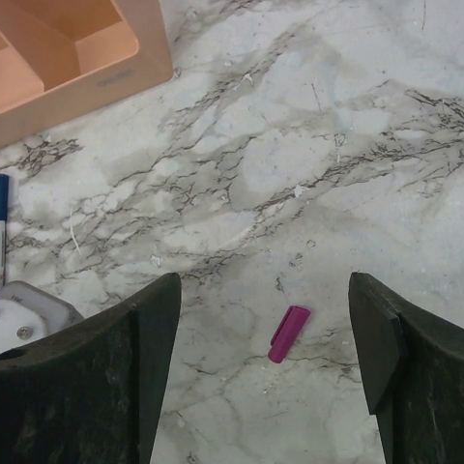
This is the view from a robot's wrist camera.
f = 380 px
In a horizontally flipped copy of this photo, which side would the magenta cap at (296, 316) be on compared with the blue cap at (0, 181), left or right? left
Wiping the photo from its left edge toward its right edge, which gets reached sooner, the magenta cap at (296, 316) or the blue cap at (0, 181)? the blue cap
